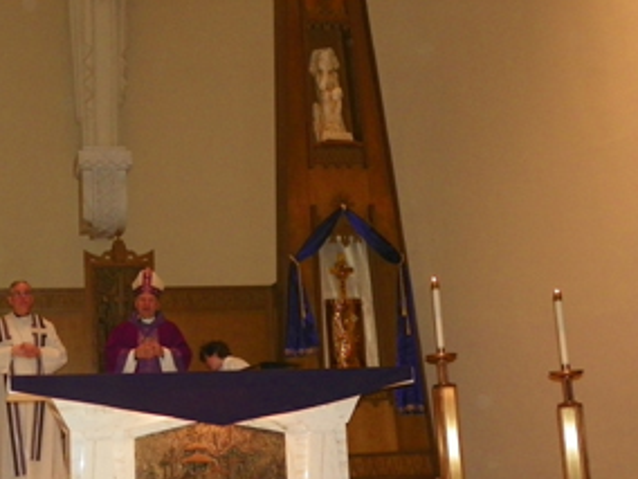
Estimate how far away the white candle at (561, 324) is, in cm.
584.8
